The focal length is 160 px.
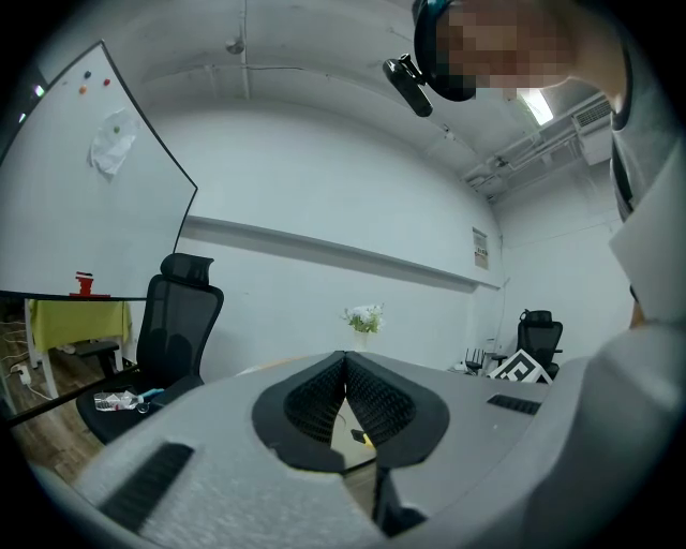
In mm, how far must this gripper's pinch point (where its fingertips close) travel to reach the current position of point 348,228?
1237

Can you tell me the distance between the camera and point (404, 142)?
1.672 meters

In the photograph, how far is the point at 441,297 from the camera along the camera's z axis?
1.669 metres

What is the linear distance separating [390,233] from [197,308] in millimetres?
1476

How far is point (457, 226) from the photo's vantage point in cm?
171.7

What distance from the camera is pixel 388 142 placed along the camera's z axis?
157.8 cm

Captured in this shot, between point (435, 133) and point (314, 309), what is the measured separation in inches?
95.98

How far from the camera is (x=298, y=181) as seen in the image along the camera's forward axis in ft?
3.942

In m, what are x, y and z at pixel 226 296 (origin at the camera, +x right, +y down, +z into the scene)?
(-0.896, 0.183, 1.086)

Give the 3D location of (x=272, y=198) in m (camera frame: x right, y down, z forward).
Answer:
(-0.540, -0.571, 1.127)

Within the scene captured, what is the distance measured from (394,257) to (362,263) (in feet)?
0.945

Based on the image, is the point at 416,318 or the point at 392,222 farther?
the point at 416,318

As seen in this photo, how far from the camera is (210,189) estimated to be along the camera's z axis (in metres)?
0.987

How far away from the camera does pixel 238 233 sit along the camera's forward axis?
115.6cm

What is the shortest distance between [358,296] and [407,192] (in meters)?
1.192

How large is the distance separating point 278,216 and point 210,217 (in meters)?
0.525

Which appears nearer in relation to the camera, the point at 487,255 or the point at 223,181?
the point at 223,181

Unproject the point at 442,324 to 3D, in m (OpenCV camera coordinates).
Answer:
(1.135, 0.592, 1.639)

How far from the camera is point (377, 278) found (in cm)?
145.9

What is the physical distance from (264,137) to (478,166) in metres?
2.664

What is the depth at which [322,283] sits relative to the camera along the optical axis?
1.309m

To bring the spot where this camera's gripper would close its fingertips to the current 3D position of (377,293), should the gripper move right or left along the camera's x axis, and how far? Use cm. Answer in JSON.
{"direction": "right", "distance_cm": 30.9}

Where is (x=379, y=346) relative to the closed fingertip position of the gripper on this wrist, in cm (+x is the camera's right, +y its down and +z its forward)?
(33.1, 62.7, 127.7)

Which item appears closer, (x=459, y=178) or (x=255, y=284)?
(x=255, y=284)

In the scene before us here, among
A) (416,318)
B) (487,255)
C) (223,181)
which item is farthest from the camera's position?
(487,255)

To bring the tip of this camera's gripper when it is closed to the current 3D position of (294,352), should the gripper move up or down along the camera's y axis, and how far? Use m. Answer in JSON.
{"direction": "down", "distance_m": 0.576}

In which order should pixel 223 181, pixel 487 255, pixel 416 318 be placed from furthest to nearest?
pixel 487 255 → pixel 416 318 → pixel 223 181
